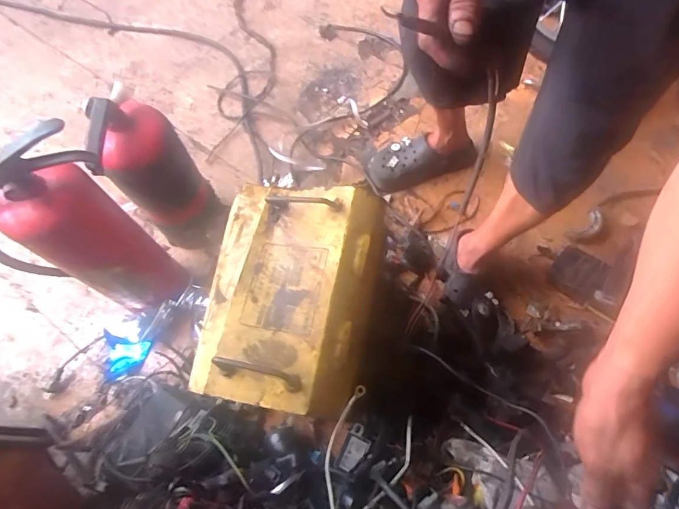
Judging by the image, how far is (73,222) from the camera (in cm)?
64.3

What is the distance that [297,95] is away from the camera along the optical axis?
1.136 meters

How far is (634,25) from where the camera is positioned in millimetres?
382

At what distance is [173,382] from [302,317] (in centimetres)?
44.4

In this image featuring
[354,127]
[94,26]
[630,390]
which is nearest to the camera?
[630,390]

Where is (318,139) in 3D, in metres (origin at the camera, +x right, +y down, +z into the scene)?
(-0.049, -0.284, 1.087)

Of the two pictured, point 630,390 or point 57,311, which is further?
point 57,311

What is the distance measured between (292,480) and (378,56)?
1031mm

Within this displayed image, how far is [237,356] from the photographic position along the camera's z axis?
0.512 meters

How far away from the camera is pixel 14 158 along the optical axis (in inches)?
22.11

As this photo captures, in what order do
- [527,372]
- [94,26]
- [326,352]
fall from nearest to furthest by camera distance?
[326,352]
[527,372]
[94,26]

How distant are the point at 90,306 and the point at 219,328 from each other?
54.0 centimetres

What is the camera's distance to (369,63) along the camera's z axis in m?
1.167

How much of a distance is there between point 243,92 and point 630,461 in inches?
43.02

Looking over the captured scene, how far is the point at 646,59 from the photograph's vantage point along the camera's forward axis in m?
0.387

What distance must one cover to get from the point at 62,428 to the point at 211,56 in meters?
0.917

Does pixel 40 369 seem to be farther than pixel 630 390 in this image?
Yes

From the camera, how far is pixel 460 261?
896 millimetres

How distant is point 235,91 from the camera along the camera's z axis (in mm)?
1130

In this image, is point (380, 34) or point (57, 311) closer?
point (57, 311)

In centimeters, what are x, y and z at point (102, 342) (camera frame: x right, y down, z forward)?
(-46.0, 17.3, 89.6)

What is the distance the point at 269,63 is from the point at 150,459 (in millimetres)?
951

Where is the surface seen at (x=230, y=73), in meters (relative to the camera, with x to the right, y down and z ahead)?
(-0.276, -0.466, 1.148)
